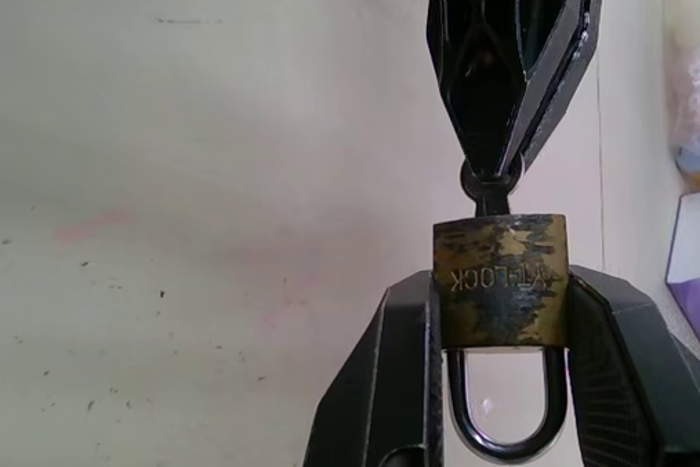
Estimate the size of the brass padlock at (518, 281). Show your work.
Real size ~ 2.2 cm
Edge pixels: (435, 283), (566, 281)
Apparent size = sqrt((566 - 435)**2 + (283 - 281)**2) = 131 px
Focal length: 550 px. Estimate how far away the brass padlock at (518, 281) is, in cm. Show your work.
Depth = focal length * real size / apparent size = 550 * 2.2 / 131 = 9.2 cm
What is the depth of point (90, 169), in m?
0.123
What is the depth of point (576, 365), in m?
0.086
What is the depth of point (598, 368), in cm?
7.4
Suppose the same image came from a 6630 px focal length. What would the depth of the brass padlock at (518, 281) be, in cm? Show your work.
Depth = focal length * real size / apparent size = 6630 * 2.2 / 131 = 111.3 cm
